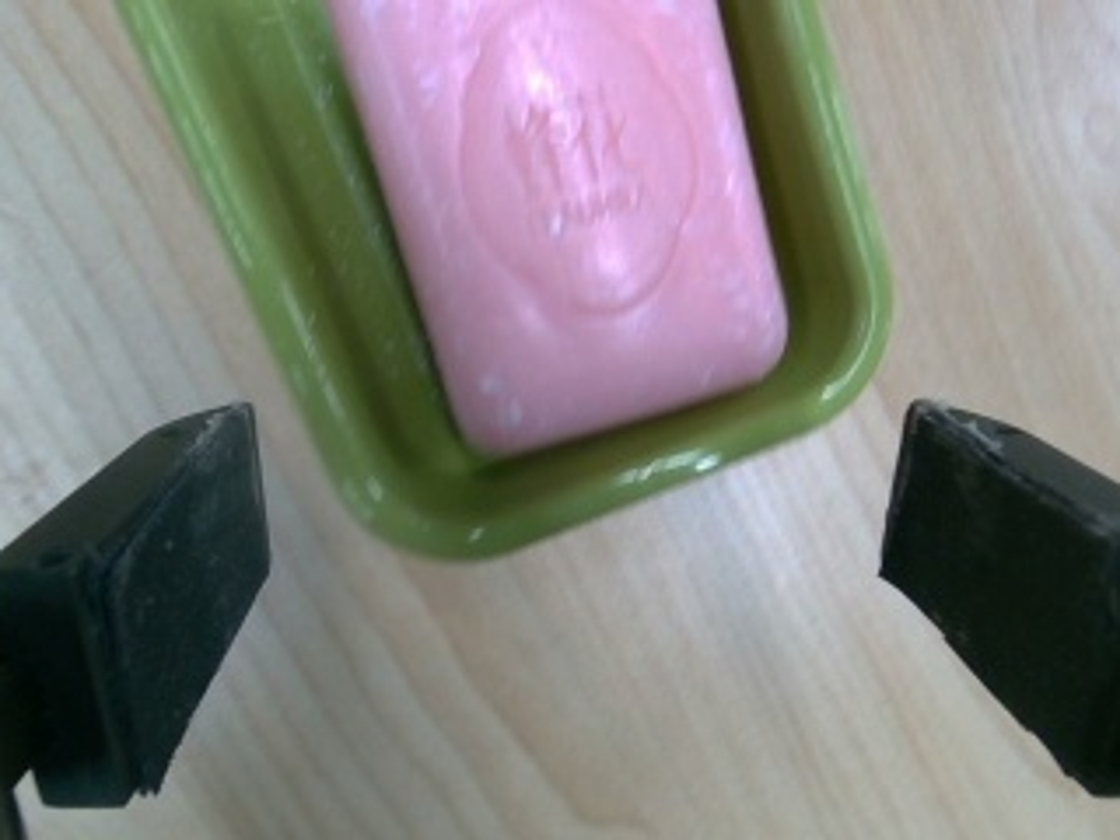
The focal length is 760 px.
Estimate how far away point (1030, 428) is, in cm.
16.1
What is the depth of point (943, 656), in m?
0.167
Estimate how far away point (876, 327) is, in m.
0.116
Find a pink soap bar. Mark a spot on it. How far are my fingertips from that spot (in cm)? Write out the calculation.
Where the fingertips would meet: pixel (594, 463), depth ≈ 11.2 cm
Pink soap bar: pixel (547, 106), depth ≈ 10.0 cm
Forward = object depth - fingertip depth = 10.0 - 11.2 = -1.2 cm
Right of the fingertips ≈ -0.7 cm
Down from the fingertips ≈ -4.8 cm
Straight-line distance = sqrt(forward^2 + right^2 + down^2) = sqrt((-1.2)^2 + (-0.7)^2 + (-4.8)^2) = 5.0 cm
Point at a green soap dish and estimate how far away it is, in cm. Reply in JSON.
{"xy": [239, 54], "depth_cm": 10.8}
